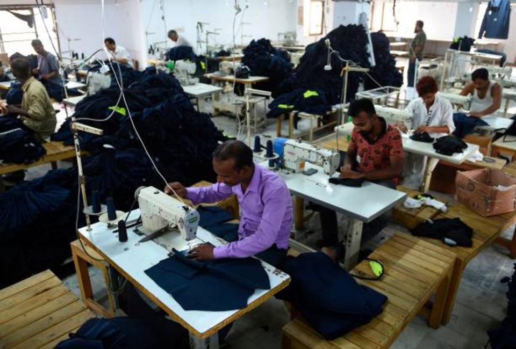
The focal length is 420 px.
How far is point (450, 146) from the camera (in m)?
3.766
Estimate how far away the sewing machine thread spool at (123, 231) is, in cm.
223.8
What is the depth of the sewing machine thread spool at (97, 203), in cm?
225.8
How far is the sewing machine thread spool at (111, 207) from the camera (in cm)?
235.2
